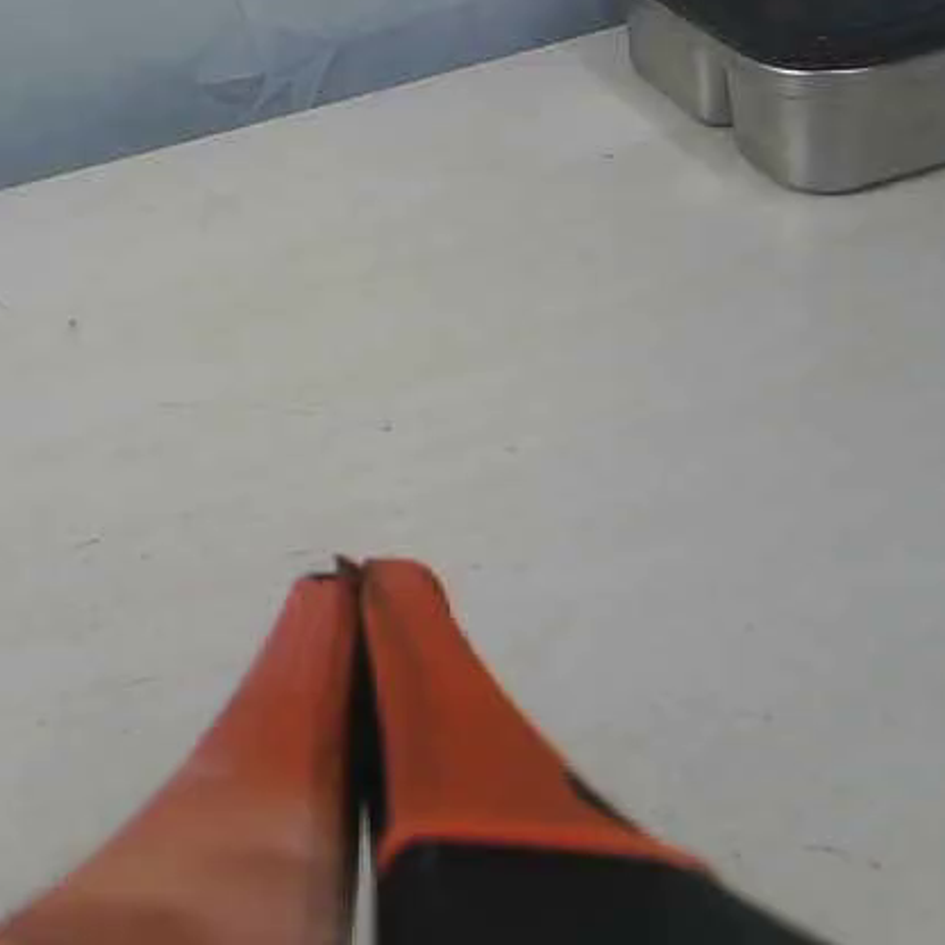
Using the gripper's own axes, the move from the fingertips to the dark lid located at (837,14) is 19.7 centimeters right, 4.2 centimeters up and 37.2 centimeters forward.
